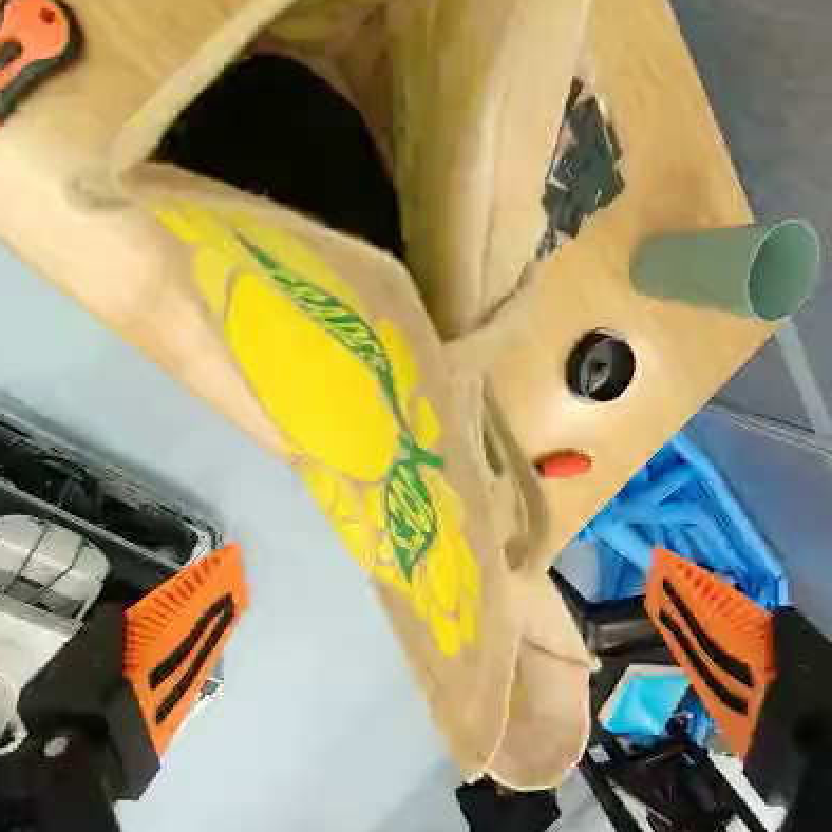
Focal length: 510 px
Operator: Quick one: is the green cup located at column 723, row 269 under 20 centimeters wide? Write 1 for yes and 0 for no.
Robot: 1
